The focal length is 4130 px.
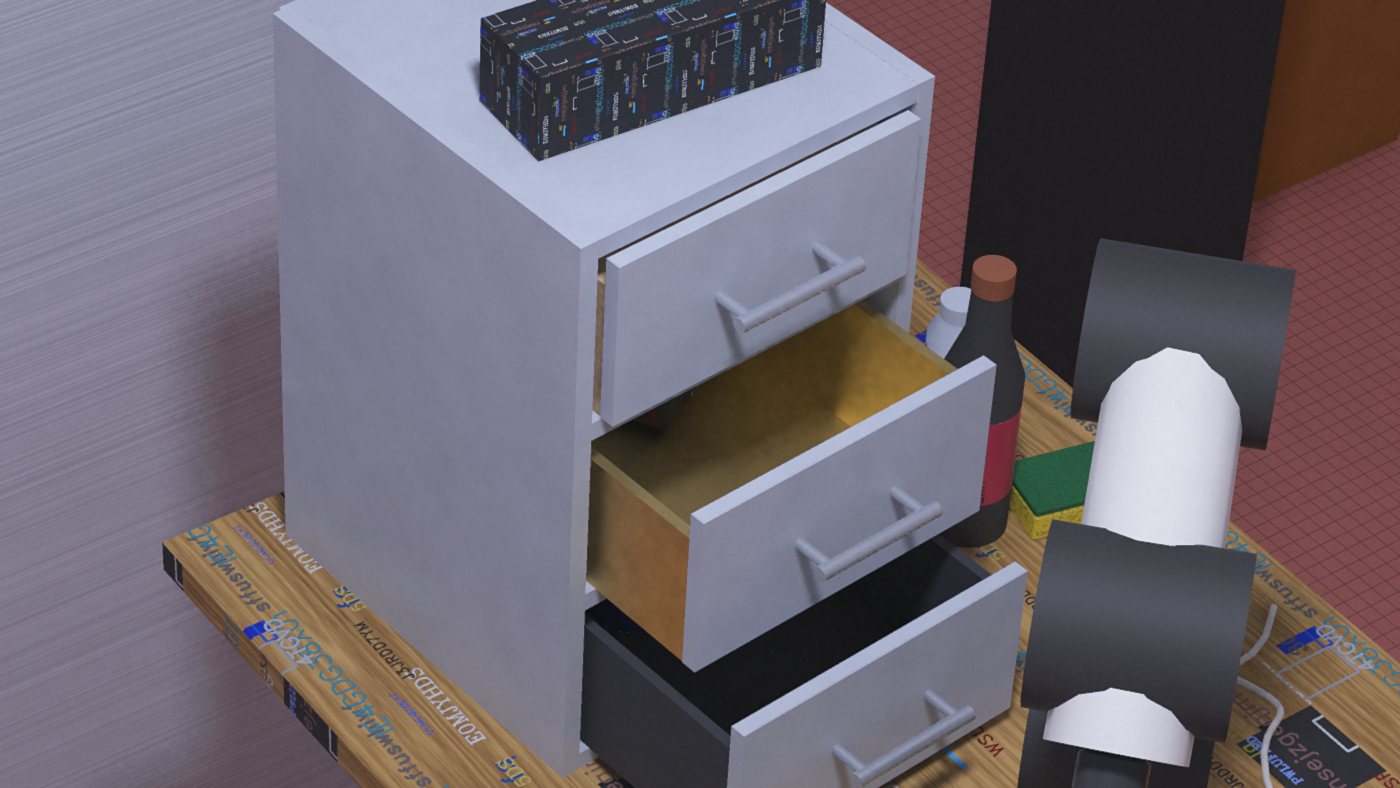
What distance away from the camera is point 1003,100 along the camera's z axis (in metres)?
4.195

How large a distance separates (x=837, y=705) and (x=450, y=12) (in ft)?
1.674

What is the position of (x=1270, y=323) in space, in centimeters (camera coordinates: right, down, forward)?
(33.0, -4.1, 238.8)

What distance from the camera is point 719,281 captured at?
2.564 metres

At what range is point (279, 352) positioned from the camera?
3.344m

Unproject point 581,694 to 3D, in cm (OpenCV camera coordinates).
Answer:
(-7.8, 19.8, 272.2)

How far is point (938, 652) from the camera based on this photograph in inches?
106.50

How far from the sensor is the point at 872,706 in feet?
8.806

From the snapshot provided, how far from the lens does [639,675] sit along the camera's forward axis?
267.2 cm

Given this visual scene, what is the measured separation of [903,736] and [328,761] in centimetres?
105.8

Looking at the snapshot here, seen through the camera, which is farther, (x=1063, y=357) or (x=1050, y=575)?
(x=1063, y=357)

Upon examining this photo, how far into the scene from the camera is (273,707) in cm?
358.9

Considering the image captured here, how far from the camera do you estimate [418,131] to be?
8.411 feet

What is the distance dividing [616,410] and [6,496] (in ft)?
2.778

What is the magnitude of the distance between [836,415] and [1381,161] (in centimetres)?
222.8

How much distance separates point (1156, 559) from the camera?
229.9 centimetres

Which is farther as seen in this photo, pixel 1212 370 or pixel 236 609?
pixel 236 609

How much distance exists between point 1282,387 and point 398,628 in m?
1.919

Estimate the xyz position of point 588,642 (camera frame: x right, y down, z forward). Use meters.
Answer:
(-0.073, 0.163, 2.706)

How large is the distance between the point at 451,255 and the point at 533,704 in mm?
335

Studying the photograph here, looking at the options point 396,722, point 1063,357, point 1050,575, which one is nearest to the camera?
point 1050,575

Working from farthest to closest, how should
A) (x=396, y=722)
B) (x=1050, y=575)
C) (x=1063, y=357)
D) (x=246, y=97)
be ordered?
(x=1063, y=357)
(x=246, y=97)
(x=396, y=722)
(x=1050, y=575)

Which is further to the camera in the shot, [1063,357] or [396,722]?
[1063,357]
